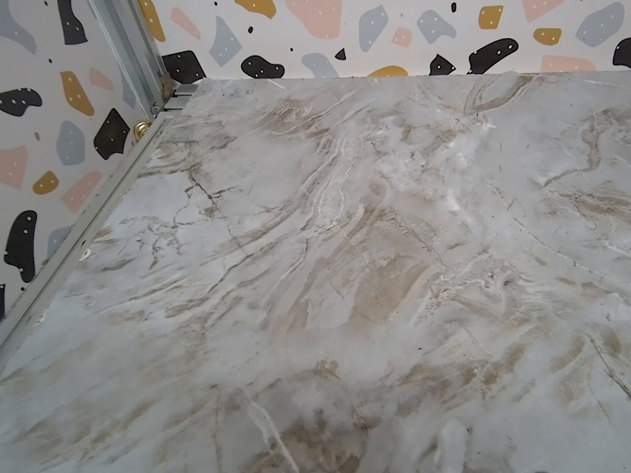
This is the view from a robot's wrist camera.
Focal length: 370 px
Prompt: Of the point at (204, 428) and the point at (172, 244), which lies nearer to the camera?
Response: The point at (204, 428).

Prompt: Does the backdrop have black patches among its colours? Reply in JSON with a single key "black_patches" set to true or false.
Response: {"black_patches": true}

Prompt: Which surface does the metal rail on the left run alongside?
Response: The metal rail runs along the left edge of the marble-patterned surface.

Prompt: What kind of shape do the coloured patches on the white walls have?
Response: They are irregular, like rounded or angular chips of stone.

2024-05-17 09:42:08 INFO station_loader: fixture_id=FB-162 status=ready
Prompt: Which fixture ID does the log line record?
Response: FB-162

